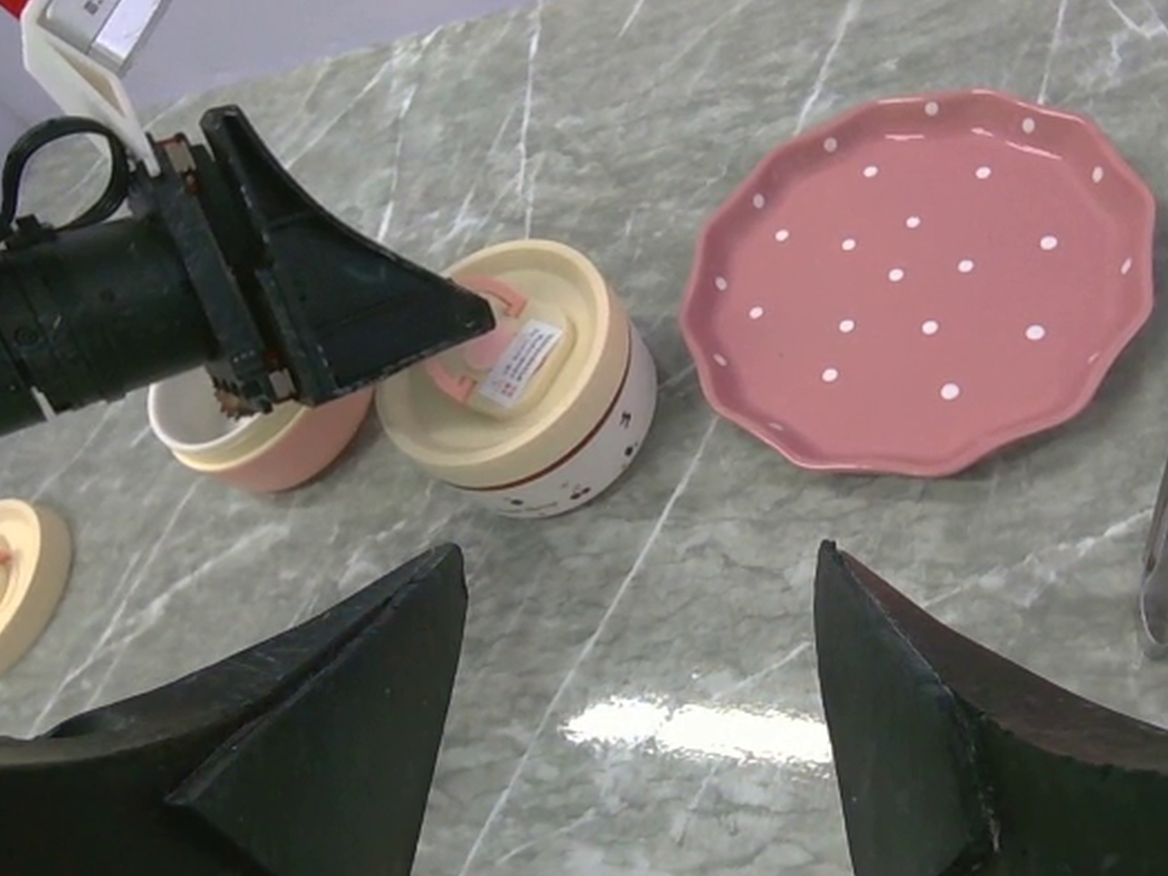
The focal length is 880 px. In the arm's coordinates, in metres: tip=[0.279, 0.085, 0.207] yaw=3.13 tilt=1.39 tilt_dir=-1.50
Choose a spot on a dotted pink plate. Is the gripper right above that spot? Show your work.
Dotted pink plate: at (923, 284)
Where the gripper would land: (873, 759)
Gap right in the picture ~ 0.044 m
Gap up in the picture ~ 0.194 m
Picture right, in the arm's axes = (cos(yaw), sin(yaw)) = (cos(3.13), sin(3.13)) = (-1.000, 0.012)
Picture up, in the arm's axes = (-sin(yaw), cos(yaw)) = (-0.012, -1.000)
Move = gap right * picture right + gap up * picture up = 0.044 * (-1.000, 0.012) + 0.194 * (-0.012, -1.000) = (-0.046, -0.193) m
New position = tip + move = (0.279, 0.085) + (-0.046, -0.193) = (0.233, -0.108) m
Distance to move = sqrt((-0.046)**2 + (-0.193)**2) = 0.198 m
Lined up (within 0.02 m)? 0.198 >= 0.02, so no
